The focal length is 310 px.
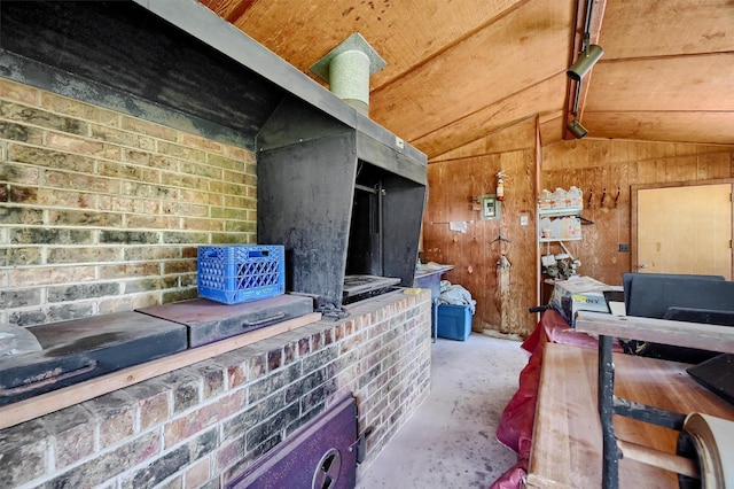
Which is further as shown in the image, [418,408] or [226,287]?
[418,408]

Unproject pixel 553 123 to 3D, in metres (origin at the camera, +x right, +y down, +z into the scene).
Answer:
(2.55, -1.65, 4.18)

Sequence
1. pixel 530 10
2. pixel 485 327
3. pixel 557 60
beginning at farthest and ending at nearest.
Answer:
pixel 485 327
pixel 557 60
pixel 530 10

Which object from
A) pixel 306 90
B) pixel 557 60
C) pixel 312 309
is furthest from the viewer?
pixel 557 60

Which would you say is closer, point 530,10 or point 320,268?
point 320,268

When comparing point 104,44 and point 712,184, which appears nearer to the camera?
point 104,44

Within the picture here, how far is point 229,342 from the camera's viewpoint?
1070 millimetres

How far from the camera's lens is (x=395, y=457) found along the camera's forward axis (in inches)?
71.7

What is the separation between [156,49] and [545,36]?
106 inches

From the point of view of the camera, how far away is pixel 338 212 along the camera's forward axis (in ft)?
4.97

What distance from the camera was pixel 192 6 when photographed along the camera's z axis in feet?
2.87

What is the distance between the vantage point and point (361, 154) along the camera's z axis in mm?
1556

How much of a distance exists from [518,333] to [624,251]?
77.4 inches

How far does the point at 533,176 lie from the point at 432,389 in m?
2.93

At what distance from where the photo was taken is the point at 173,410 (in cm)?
83

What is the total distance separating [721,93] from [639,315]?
2992 millimetres

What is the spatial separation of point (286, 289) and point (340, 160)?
759 millimetres

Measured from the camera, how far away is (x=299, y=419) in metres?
1.21

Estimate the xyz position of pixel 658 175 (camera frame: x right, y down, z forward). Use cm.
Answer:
(395, -94, 413)

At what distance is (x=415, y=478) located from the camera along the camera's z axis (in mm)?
1670

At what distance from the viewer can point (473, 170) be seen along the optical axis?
14.1 feet

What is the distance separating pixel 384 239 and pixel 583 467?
187cm

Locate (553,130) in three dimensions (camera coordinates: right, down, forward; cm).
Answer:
(268, -164, 439)
